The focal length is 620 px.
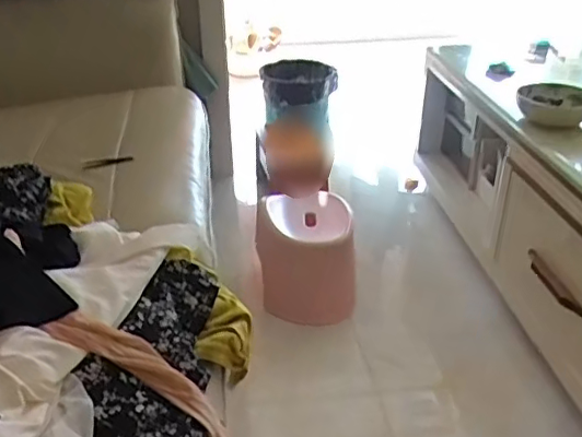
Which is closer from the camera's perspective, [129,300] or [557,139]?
[129,300]

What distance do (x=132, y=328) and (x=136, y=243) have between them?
15.4 centimetres

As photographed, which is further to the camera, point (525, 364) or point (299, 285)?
point (299, 285)

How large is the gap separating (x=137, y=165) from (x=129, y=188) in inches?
2.43

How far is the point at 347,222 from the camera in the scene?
1.411 meters

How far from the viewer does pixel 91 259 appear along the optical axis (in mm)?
762

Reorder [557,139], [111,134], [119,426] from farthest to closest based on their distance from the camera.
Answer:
[111,134]
[557,139]
[119,426]

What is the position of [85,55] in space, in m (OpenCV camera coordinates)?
(-0.498, -0.397, 1.511)

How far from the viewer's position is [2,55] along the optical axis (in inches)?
60.76

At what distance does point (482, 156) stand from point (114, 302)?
3.657 feet

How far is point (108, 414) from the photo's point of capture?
582mm

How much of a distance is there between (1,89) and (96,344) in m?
1.227

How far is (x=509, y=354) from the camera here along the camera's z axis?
1.228 meters

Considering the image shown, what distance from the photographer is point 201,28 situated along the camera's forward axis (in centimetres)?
176.6

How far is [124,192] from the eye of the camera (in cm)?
138.8

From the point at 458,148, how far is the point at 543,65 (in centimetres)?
28.1

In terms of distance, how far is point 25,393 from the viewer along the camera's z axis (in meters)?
0.559

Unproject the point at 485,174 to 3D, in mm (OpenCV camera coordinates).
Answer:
(486, -111, 1558)

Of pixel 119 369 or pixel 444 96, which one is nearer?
pixel 119 369

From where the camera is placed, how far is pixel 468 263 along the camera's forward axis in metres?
1.402

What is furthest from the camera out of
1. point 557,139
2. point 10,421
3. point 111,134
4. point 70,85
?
point 70,85

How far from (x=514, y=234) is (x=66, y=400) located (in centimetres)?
103.0

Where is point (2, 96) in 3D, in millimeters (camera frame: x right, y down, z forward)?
(-752, -318, 1624)
